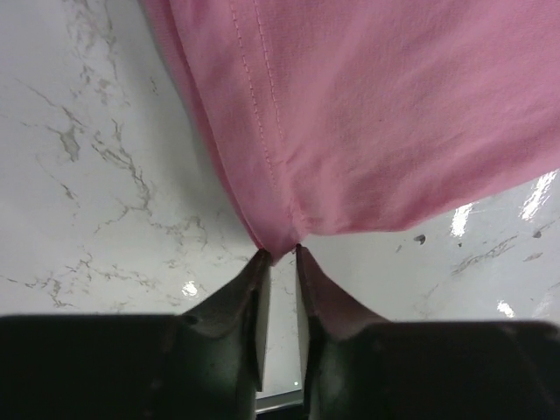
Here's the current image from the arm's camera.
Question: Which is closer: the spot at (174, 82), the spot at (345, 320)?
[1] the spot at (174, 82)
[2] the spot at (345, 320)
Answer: [2] the spot at (345, 320)

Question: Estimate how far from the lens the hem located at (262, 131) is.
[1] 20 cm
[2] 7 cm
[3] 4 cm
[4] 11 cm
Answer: [4] 11 cm

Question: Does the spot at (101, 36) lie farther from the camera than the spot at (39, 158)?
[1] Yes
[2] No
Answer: [2] No

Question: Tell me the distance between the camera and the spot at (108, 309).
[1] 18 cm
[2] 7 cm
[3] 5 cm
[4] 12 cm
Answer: [1] 18 cm

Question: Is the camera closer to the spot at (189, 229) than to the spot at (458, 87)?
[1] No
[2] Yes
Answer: [1] No

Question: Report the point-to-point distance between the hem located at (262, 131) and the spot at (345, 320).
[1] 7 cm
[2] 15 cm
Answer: [1] 7 cm

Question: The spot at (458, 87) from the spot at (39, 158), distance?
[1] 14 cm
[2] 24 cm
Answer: [1] 14 cm

